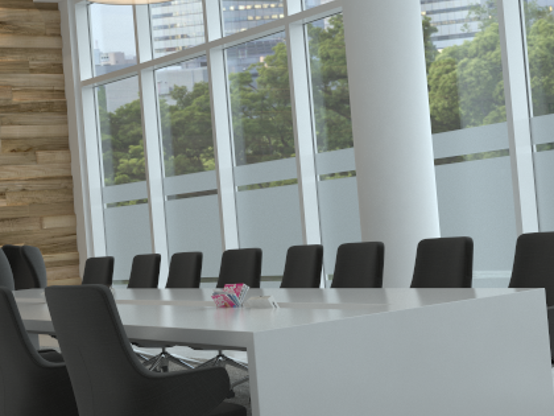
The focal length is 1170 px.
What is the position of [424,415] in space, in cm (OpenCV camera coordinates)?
(60, 85, 477)

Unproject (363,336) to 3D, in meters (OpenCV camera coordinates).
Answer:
(0.34, 0.51, 4.64)

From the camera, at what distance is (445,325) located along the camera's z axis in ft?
15.9

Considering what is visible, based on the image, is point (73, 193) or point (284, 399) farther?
point (73, 193)

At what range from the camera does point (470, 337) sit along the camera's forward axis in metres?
4.92

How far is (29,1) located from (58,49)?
704 millimetres

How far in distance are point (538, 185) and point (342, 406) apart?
4984 mm

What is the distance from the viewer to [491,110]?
9562 mm

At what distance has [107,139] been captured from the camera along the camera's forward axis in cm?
1557

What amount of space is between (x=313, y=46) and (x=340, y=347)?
7.51 m

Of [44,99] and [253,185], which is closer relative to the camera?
[253,185]

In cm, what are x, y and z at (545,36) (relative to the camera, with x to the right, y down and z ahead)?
(209, -134, 894)

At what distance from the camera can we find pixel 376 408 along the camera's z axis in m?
4.66

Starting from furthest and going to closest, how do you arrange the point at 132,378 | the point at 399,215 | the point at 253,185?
the point at 253,185 > the point at 399,215 > the point at 132,378

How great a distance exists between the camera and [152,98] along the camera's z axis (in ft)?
47.6

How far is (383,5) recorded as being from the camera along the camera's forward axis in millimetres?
9468

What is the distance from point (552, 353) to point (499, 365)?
1.99ft

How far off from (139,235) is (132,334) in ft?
32.2

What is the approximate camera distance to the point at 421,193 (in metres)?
9.50

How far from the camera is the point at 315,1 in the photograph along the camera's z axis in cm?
1168

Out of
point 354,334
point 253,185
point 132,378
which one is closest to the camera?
point 132,378

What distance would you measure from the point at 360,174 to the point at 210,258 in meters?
4.40

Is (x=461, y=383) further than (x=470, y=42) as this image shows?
No
